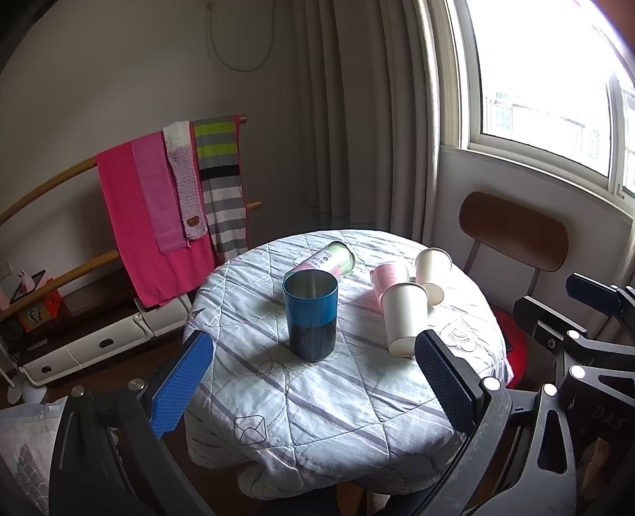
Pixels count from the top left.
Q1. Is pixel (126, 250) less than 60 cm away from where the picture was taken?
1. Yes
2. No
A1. 2. No

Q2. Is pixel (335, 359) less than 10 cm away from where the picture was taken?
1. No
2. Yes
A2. 1. No

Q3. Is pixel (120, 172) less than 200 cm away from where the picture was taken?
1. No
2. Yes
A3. 2. Yes

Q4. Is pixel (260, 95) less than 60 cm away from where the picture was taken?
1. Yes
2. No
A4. 2. No

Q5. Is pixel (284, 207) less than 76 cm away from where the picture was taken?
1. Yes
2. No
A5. 2. No

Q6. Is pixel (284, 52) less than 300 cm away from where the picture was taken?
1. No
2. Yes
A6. 2. Yes

